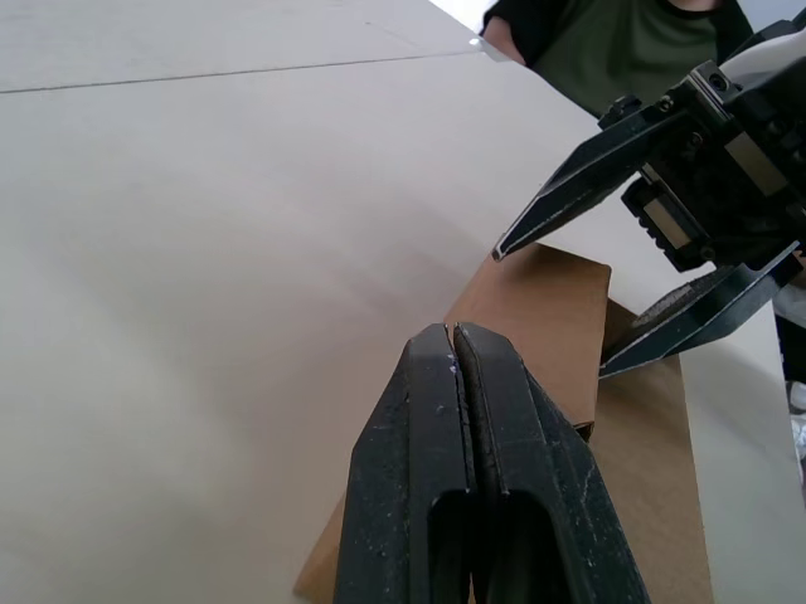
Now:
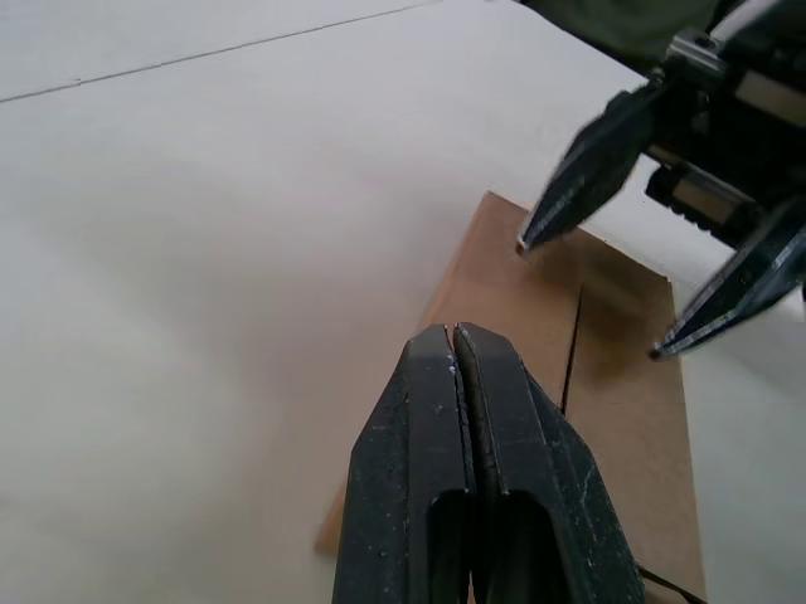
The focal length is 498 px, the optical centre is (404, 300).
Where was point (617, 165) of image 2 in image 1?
[602, 175]
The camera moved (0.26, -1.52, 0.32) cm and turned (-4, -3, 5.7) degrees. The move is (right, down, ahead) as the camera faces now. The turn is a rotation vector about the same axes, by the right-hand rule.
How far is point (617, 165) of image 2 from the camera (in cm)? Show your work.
Same point in image 1: (602, 175)
Lens distortion: small
Without the rotation = (602, 175) rotated by (4, 3, -5.7) degrees = (622, 113)
Parallax in y = 113 − 165 = -52 px
Pixels from centre = 113 − 300 = -187 px
Depth = (focal length × move down − pixels from centre × move ahead) ÷ parallax = (498 × (-1.52) − (-187) × 0.32) ÷ (-52) = (-756.96 − (-59.84)) ÷ (-52) = -697.12 ÷ (-52) = 13.4 cm
